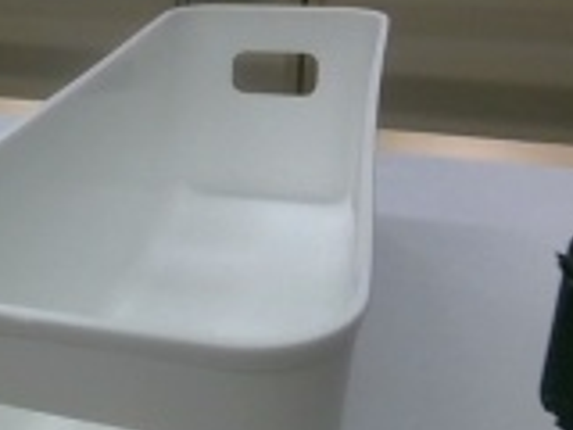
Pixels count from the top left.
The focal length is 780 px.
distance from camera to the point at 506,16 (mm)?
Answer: 1506
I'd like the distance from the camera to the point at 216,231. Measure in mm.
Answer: 367
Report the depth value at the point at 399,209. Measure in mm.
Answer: 412
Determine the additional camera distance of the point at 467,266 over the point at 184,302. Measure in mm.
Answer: 55
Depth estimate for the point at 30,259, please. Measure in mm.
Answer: 224
